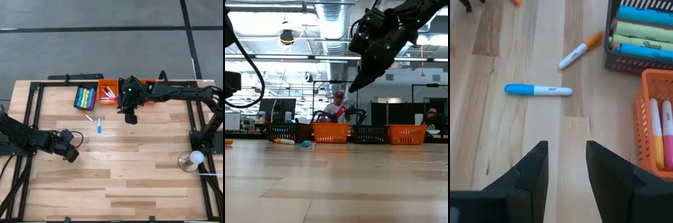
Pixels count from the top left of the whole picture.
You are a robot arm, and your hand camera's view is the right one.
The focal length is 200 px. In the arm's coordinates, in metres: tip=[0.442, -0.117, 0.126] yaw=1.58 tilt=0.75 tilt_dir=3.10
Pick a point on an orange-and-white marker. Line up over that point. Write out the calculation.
Orange-and-white marker: at (579, 50)
Going straight down, the gripper lands at: (551, 171)
Offset right in the image ≈ 0.039 m
Offset up in the image ≈ 0.162 m
Image right, in the arm's axes = (cos(yaw), sin(yaw)) = (cos(1.58), sin(1.58)) = (-0.009, 1.000)
Image up, in the arm's axes = (-sin(yaw), cos(yaw)) = (-1.000, -0.009)
Move = offset right * image right + offset up * image up = 0.039 * (-0.009, 1.000) + 0.162 * (-1.000, -0.009) = (-0.162, 0.038) m
New position = tip + move = (0.442, -0.117) + (-0.162, 0.038) = (0.280, -0.079) m
Distance to move = sqrt((-0.162)^2 + 0.038^2) = 0.166 m
Lined up before moving (within 0.02 m)? 0.166 >= 0.02, so no
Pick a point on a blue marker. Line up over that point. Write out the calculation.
Blue marker: at (537, 91)
Going straight down, the gripper lands at: (551, 171)
Offset right in the image ≈ -0.018 m
Offset up in the image ≈ 0.098 m
Image right, in the arm's axes = (cos(yaw), sin(yaw)) = (cos(1.58), sin(1.58)) = (-0.009, 1.000)
Image up, in the arm's axes = (-sin(yaw), cos(yaw)) = (-1.000, -0.009)
Move = offset right * image right + offset up * image up = -0.018 * (-0.009, 1.000) + 0.098 * (-1.000, -0.009) = (-0.098, -0.019) m
New position = tip + move = (0.442, -0.117) + (-0.098, -0.019) = (0.344, -0.136) m
Distance to move = sqrt((-0.098)^2 + (-0.019)^2) = 0.100 m
Lined up before moving (within 0.02 m)? 0.100 >= 0.02, so no
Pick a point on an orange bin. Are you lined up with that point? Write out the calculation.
Orange bin: at (641, 126)
Going straight down, the gripper lands at: (551, 171)
Offset right in the image ≈ 0.102 m
Offset up in the image ≈ 0.049 m
Image right, in the arm's axes = (cos(yaw), sin(yaw)) = (cos(1.58), sin(1.58)) = (-0.009, 1.000)
Image up, in the arm's axes = (-sin(yaw), cos(yaw)) = (-1.000, -0.009)
Move = offset right * image right + offset up * image up = 0.102 * (-0.009, 1.000) + 0.049 * (-1.000, -0.009) = (-0.050, 0.102) m
New position = tip + move = (0.442, -0.117) + (-0.050, 0.102) = (0.392, -0.015) m
Distance to move = sqrt((-0.050)^2 + 0.102^2) = 0.114 m
Lined up (within 0.02 m)? 0.114 >= 0.02, so no
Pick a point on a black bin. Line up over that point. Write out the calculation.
Black bin: at (668, 62)
Going straight down, the gripper lands at: (551, 171)
Offset right in the image ≈ 0.134 m
Offset up in the image ≈ 0.119 m
Image right, in the arm's axes = (cos(yaw), sin(yaw)) = (cos(1.58), sin(1.58)) = (-0.009, 1.000)
Image up, in the arm's axes = (-sin(yaw), cos(yaw)) = (-1.000, -0.009)
Move = offset right * image right + offset up * image up = 0.134 * (-0.009, 1.000) + 0.119 * (-1.000, -0.009) = (-0.120, 0.133) m
New position = tip + move = (0.442, -0.117) + (-0.120, 0.133) = (0.322, 0.016) m
Distance to move = sqrt((-0.120)^2 + 0.133^2) = 0.179 m
Lined up before moving (within 0.02 m)? 0.179 >= 0.02, so no
